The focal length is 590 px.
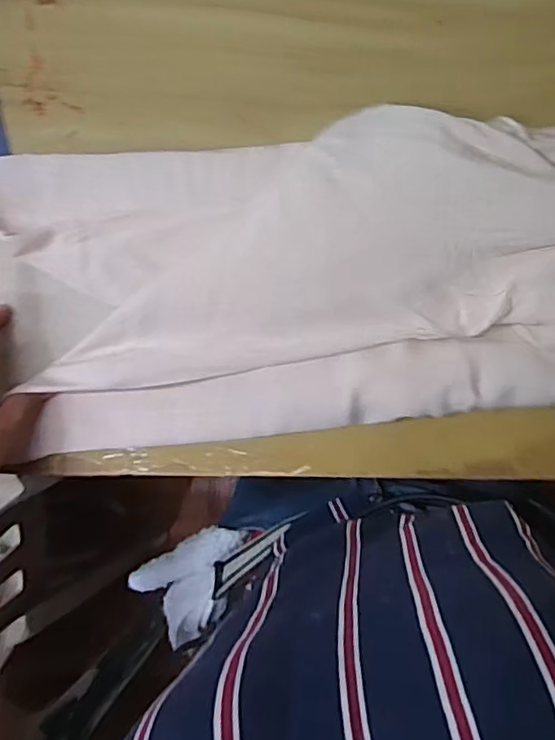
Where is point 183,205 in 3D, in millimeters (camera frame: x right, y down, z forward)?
(-61, -118, 412)

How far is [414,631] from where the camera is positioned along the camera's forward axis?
0.859ft

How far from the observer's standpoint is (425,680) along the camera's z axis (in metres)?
0.236

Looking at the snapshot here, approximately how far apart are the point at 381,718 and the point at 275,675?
54mm

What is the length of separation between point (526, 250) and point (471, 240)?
0.120ft

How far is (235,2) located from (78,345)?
0.280 metres

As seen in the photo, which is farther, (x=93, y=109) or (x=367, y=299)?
(x=93, y=109)

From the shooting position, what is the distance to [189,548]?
53.9cm

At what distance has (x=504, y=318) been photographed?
370 mm

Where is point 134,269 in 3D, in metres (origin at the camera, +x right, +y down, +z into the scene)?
(-0.093, -0.073, 0.416)

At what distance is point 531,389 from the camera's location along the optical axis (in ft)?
1.260

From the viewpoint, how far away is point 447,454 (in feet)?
1.355

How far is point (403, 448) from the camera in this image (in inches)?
16.51

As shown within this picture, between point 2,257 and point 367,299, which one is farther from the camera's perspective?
point 2,257

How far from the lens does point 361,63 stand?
412 millimetres

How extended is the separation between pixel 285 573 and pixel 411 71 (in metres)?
0.354

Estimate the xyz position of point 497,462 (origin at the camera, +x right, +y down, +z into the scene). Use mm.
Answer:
(156, 61, 403)

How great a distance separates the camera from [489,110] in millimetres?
393

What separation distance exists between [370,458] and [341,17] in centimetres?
32.8

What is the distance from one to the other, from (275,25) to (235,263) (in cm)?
19.8
